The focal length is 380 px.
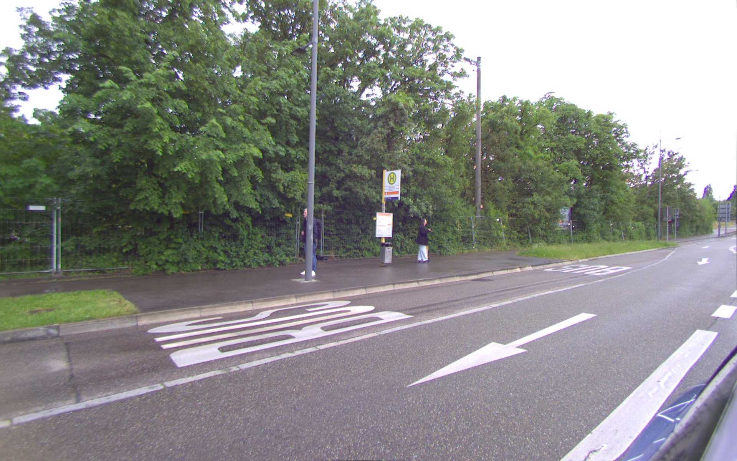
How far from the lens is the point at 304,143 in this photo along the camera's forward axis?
15.8 m

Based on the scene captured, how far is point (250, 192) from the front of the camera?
12.5 m

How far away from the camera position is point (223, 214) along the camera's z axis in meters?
12.7

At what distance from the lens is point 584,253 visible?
64.1 feet

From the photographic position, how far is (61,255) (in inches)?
400

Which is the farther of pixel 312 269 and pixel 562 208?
pixel 562 208

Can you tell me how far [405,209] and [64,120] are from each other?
517 inches

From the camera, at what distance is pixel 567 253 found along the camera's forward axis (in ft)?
61.3

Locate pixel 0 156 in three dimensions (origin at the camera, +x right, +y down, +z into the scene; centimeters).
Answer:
(-970, -180, 1018)

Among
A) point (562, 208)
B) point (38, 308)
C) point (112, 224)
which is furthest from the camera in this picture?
point (562, 208)

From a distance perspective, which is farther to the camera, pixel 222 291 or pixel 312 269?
pixel 312 269

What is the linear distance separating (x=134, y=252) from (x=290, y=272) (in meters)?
4.60

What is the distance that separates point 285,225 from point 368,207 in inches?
158

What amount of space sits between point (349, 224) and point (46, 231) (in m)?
10.5

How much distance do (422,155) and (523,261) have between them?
253 inches

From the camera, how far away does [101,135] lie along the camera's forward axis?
8.58 m

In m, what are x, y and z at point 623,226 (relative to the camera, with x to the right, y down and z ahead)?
(27.14, 0.07, 39.70)

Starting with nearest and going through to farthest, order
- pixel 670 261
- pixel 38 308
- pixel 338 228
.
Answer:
1. pixel 38 308
2. pixel 338 228
3. pixel 670 261

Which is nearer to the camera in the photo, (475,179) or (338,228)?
(338,228)

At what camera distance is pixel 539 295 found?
887 centimetres

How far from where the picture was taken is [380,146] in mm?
14850

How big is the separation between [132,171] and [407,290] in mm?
7860

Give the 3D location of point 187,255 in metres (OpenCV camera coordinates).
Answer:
(-5.23, 0.83, 11.31)
